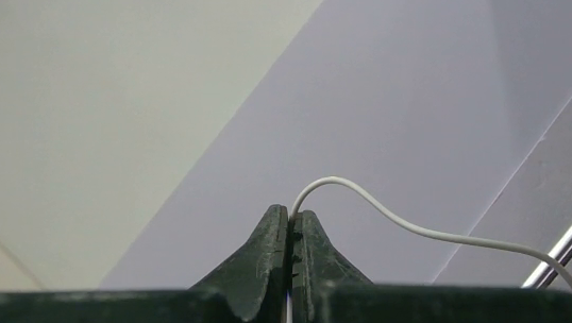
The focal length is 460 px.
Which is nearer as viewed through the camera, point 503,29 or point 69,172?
point 503,29

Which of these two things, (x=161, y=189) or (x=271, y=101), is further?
(x=161, y=189)

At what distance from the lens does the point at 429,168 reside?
604mm

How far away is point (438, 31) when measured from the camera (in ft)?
2.084

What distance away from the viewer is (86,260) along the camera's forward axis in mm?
731

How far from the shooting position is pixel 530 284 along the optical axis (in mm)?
397

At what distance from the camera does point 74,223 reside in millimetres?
749

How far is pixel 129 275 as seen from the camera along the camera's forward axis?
25.23 inches

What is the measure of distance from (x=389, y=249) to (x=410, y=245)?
27 mm

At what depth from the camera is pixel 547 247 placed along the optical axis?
56.2cm

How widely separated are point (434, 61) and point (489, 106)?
9.7cm

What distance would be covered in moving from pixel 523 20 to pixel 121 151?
64.1cm

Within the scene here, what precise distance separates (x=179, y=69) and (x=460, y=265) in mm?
540

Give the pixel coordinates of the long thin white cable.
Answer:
[420, 230]

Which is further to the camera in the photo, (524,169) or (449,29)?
(449,29)

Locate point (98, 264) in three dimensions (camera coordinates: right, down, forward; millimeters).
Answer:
(-295, 161, 727)

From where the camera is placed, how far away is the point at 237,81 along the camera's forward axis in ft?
2.513

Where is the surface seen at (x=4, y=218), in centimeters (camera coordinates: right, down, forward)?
(-46.7, 9.4, 76.9)
